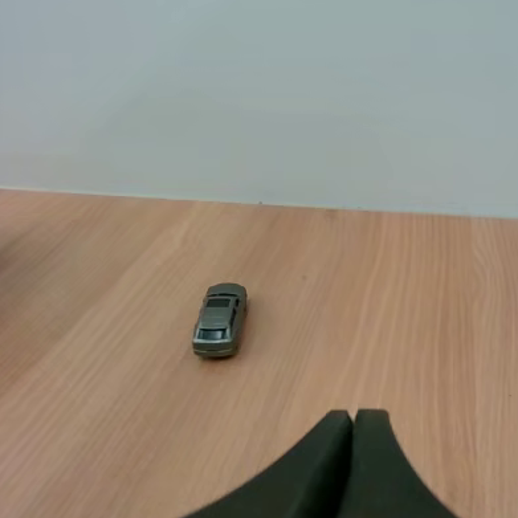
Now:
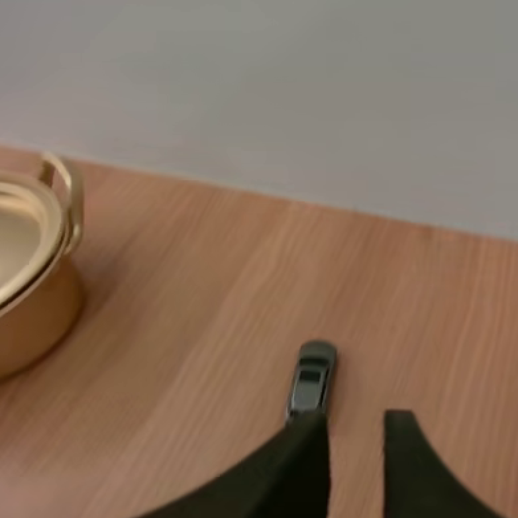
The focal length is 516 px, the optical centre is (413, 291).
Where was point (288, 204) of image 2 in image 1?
[191, 204]
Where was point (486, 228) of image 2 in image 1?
[386, 204]
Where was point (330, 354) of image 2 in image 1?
[240, 292]
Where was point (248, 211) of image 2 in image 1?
[150, 211]
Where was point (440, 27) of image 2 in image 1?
[322, 2]
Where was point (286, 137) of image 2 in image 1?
[188, 130]
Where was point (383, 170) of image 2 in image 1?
[283, 153]
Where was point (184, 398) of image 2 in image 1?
[78, 348]
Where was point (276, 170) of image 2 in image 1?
[178, 169]
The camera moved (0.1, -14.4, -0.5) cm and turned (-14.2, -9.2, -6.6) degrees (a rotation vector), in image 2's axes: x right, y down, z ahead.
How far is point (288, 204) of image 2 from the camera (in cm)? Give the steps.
In image 1: (191, 204)
Lens distortion: small
Without the rotation = (191, 204) rotated by (14.2, 9.2, 6.6) degrees = (289, 51)
Parallax in y = 51 - 204 = -153 px
Pixels from centre = 51 - 291 = -240 px
Depth = (focal length * move down - pixels from centre * move ahead) / parallax = (516 * (-14.4) - (-240) * (-0.5)) / (-153) = (-7430.4 - 120) / (-153) = -7550.4 / (-153) = 49.3 cm
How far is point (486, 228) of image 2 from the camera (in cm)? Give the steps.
In image 1: (386, 204)
Lens distortion: small
Without the rotation = (386, 204) rotated by (14.2, 9.2, 6.6) degrees = (489, 65)
Parallax in y = 65 - 228 = -163 px
Pixels from centre = 65 - 291 = -226 px
Depth = (focal length * move down - pixels from centre * move ahead) / parallax = (516 * (-14.4) - (-226) * (-0.5)) / (-163) = (-7430.4 - 113) / (-163) = -7543.4 / (-163) = 46.3 cm
